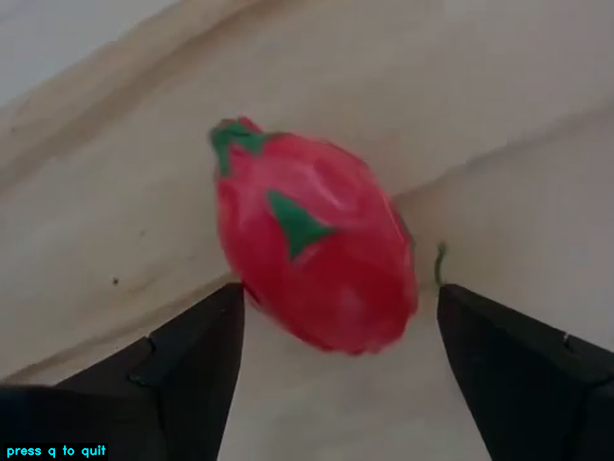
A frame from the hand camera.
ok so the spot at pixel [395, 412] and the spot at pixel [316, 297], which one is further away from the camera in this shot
The spot at pixel [395, 412]

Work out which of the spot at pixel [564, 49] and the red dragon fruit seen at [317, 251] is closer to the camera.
The red dragon fruit seen at [317, 251]

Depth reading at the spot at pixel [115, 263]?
0.148 m

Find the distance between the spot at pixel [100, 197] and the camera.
0.147 m

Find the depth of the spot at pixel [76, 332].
0.152 m

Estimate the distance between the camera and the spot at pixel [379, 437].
0.143 m

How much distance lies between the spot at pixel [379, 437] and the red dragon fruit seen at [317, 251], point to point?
0.084 m

